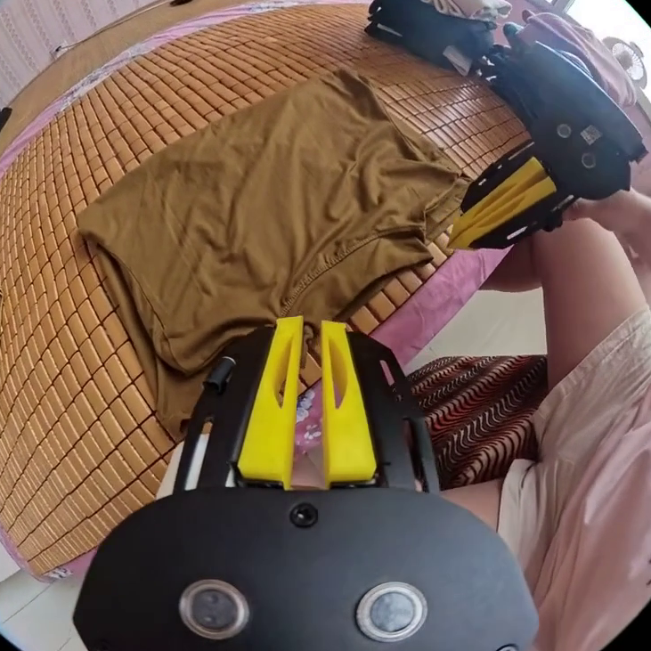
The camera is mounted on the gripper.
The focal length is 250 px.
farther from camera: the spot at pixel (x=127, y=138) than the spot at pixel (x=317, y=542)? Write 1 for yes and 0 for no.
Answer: 1
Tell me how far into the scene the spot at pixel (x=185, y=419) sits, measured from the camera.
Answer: 0.239 meters
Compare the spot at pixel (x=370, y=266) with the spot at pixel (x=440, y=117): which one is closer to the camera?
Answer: the spot at pixel (x=370, y=266)
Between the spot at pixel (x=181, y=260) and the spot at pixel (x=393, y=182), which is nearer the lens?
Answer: the spot at pixel (x=181, y=260)
